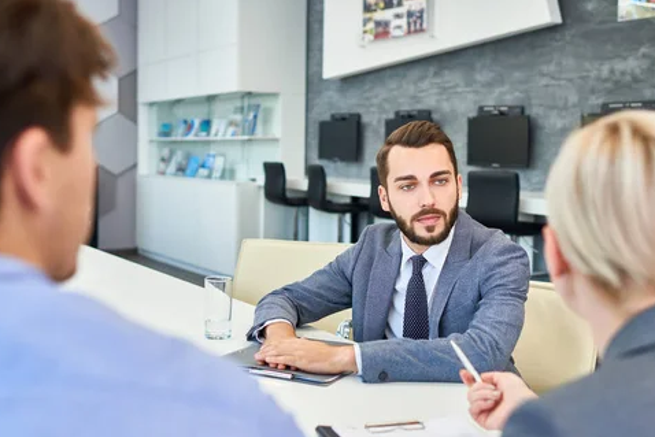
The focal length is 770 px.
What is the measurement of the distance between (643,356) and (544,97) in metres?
4.82

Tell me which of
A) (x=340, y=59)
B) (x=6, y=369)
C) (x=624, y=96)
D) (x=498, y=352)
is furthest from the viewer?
(x=340, y=59)

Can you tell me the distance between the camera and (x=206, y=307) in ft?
6.34

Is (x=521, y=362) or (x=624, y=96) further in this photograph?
(x=624, y=96)

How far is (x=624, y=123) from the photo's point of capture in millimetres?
835

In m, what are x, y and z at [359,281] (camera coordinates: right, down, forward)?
(0.08, 0.16, 2.00)

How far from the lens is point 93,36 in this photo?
2.03ft

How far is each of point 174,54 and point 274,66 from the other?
1.35 metres

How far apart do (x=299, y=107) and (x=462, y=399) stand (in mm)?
6234

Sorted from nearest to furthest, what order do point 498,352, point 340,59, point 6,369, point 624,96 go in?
point 6,369, point 498,352, point 624,96, point 340,59

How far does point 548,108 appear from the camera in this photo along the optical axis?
17.5 ft

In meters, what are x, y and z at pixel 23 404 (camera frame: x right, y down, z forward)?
(-0.20, 0.12, 0.49)

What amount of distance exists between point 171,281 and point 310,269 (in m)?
0.47

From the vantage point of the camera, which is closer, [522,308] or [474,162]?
[522,308]

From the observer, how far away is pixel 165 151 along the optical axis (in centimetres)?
881

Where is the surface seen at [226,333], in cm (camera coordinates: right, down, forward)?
(-24, 28, 187)

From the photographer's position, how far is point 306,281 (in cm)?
209

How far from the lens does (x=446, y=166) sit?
6.47 feet

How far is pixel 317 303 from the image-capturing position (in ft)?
6.76

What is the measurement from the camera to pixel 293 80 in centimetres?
743

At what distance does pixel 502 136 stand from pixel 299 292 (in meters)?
3.79

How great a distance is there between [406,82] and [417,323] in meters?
4.79

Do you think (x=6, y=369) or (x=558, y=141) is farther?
(x=558, y=141)
